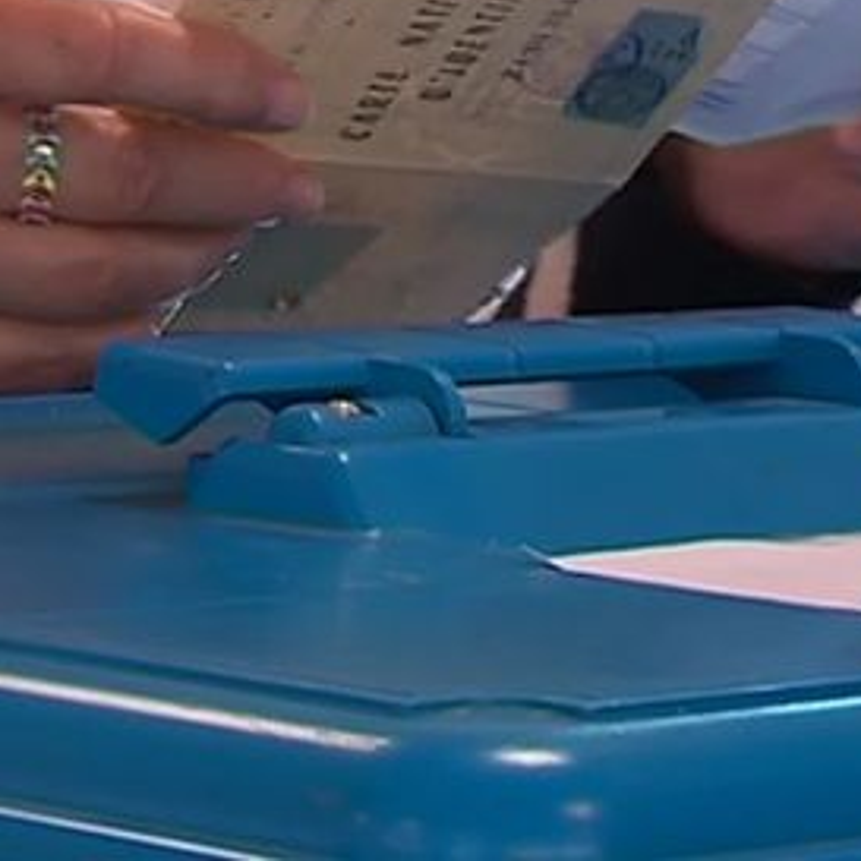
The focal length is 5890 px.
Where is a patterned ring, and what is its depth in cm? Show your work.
Pixel: (39, 168)
Endpoints: (33, 225), (45, 108)
Span in the image = √((45 - 33)² + (225 - 108)²) = 118 px
Physical span ≈ 2.1 cm
Distance from the camera = focal length · physical span / span in the image = 5890 · 2.1 / 118 = 104.8 cm
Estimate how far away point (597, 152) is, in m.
1.106
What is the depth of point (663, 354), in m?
0.966
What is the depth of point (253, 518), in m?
0.893
